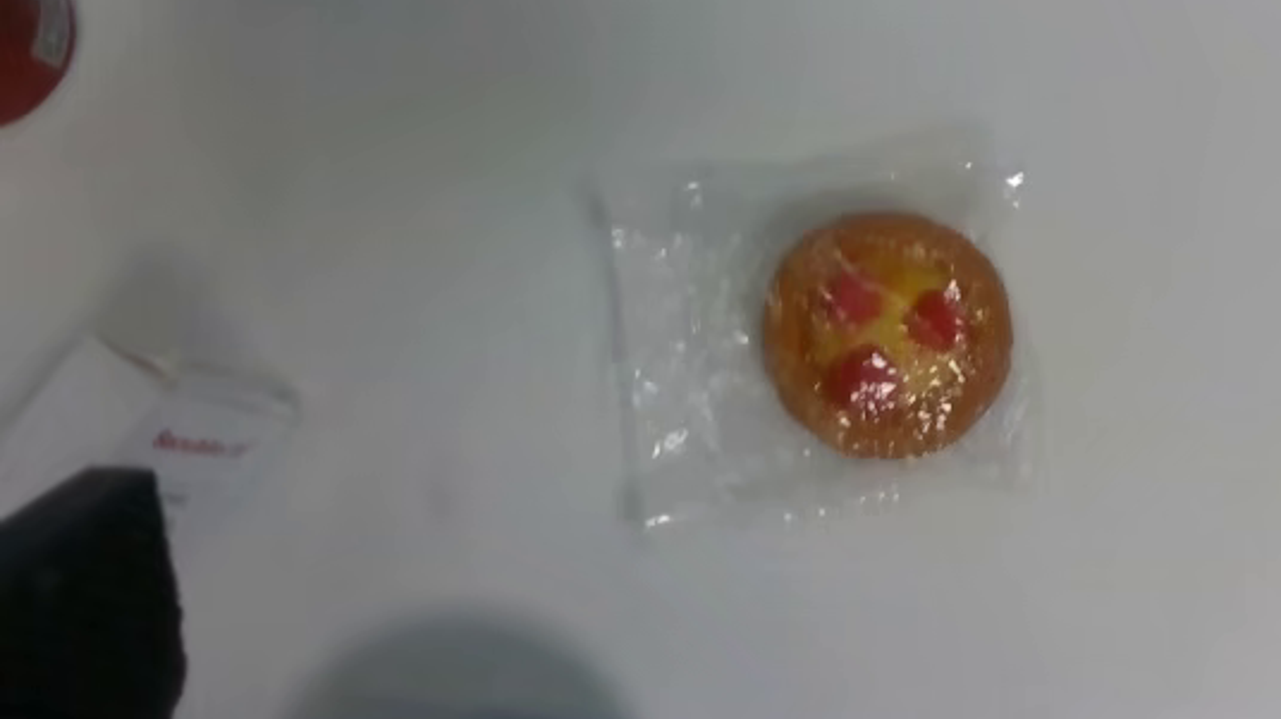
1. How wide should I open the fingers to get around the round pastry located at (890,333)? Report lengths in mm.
72
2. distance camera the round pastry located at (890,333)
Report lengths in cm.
41.1
